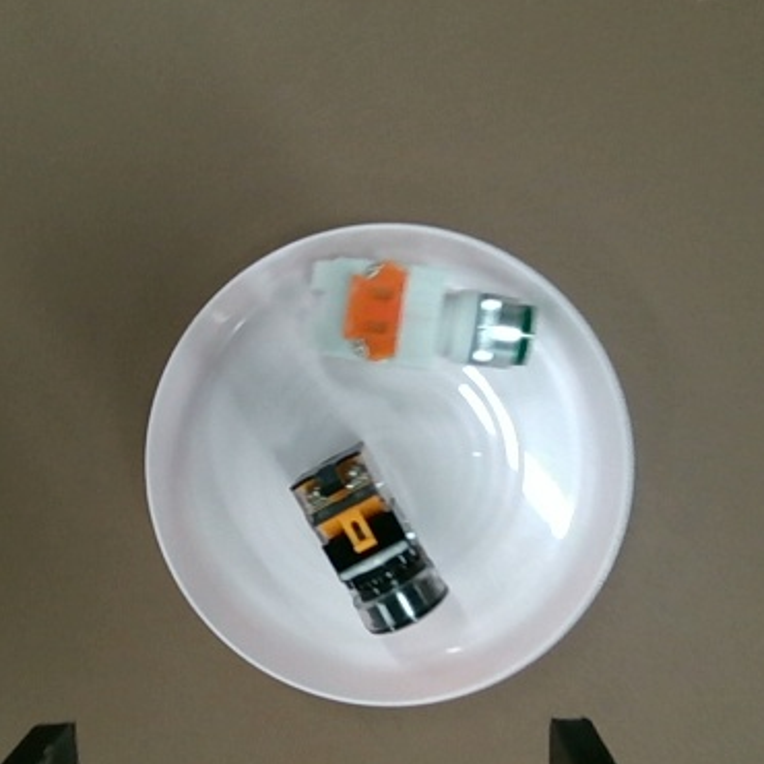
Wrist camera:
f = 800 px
### I'm curious how wide the plate is. No need to be exact. Reply in plain English.
About 18 cm across.

### depth from camera for the plate
No need to be exact. Reply in plain English.
Roughly 31 cm from the viewpoint.

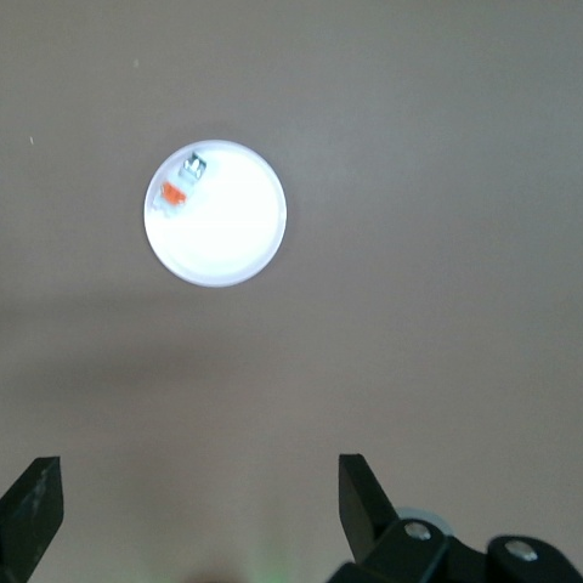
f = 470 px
### I'm curious how wide the white plate is. No need to be exact. Reply in plain English.
About 18 cm across.

### depth from camera for the white plate
No need to be exact. Reply in plain English.
Roughly 62 cm from the viewpoint.

